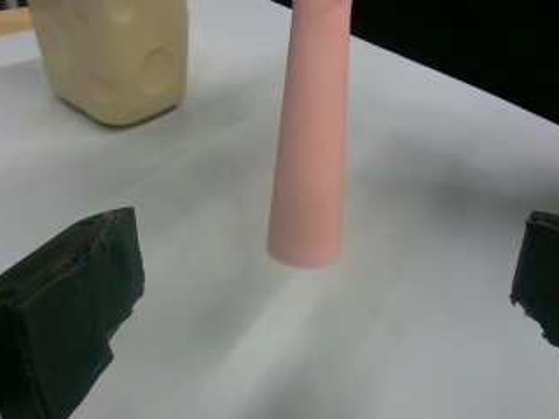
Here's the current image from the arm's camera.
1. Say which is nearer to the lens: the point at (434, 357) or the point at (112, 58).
the point at (434, 357)
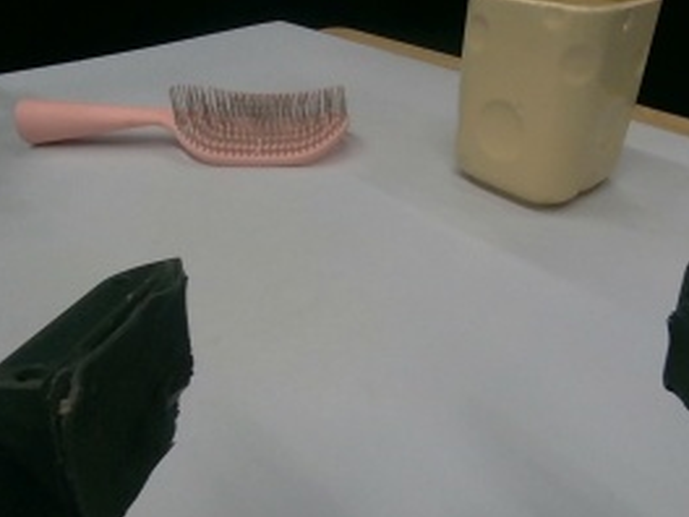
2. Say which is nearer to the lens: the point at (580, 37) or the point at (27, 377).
the point at (27, 377)
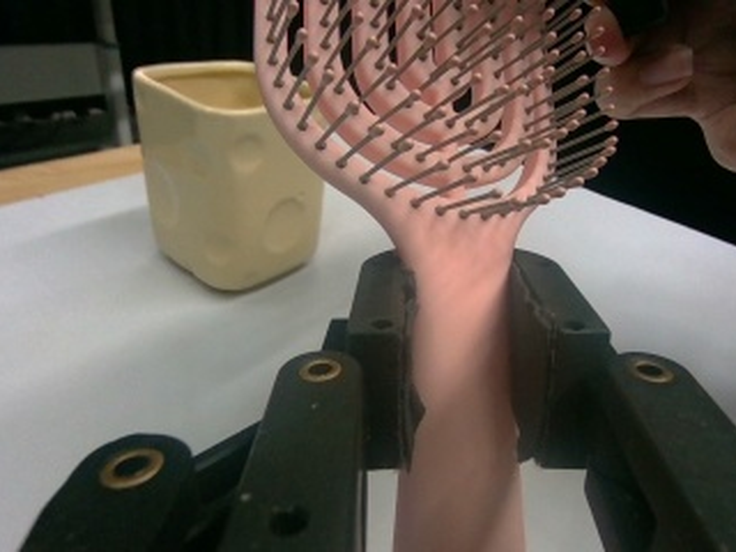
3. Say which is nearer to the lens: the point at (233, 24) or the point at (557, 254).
the point at (557, 254)
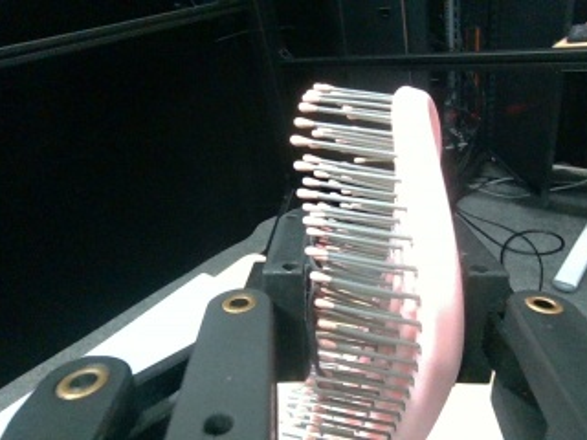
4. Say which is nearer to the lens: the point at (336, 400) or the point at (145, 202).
the point at (336, 400)
